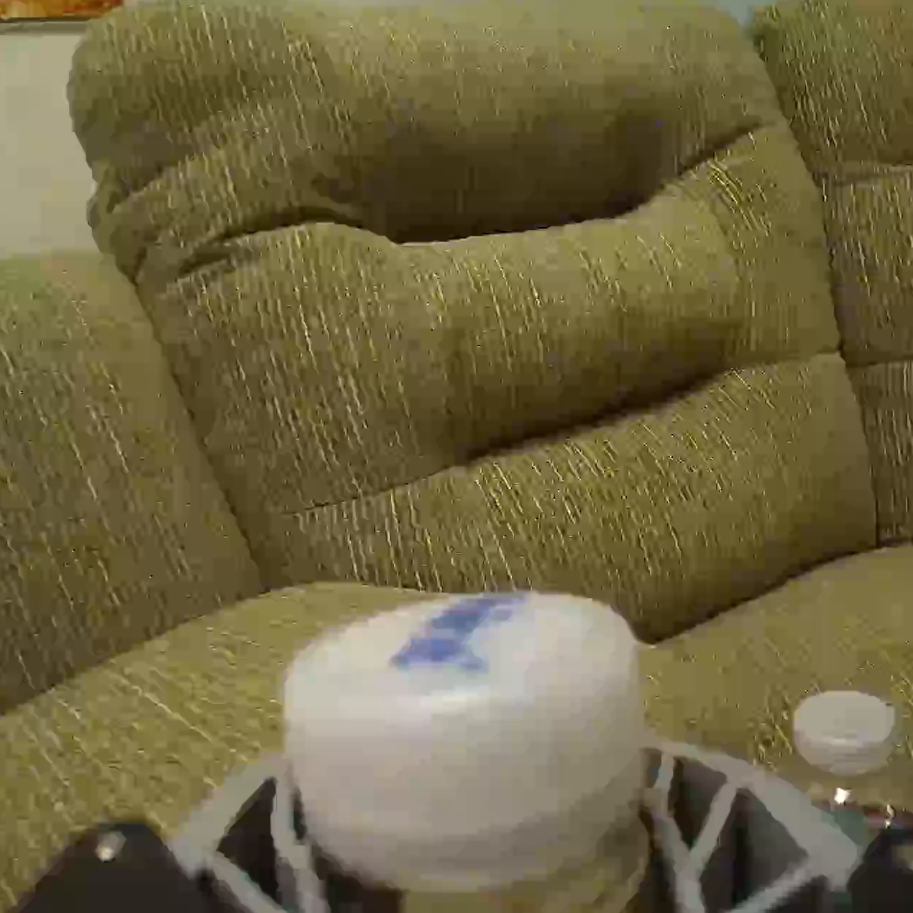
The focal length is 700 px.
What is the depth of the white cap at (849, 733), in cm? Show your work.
Actual span ≈ 2.6 cm
Edge pixels: (793, 733), (896, 733)
Span in the image = 896 − 793 = 103 px
Distance from the camera = focal length × actual span ÷ span in the image = 700 × 2.6 ÷ 103 = 17.7 cm
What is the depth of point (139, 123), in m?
0.51
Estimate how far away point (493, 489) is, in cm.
59.6
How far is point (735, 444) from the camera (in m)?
0.66
